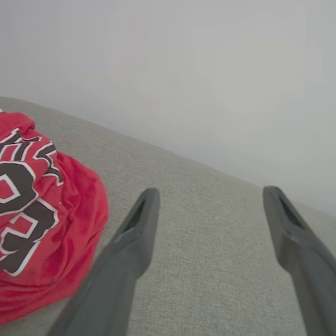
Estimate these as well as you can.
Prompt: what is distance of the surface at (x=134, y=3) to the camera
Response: 48.4 cm

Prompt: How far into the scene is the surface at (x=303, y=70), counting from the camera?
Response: 51.6 cm

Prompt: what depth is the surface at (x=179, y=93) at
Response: 56.5 cm

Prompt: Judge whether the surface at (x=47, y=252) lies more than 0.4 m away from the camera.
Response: No

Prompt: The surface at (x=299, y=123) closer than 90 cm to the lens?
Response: Yes

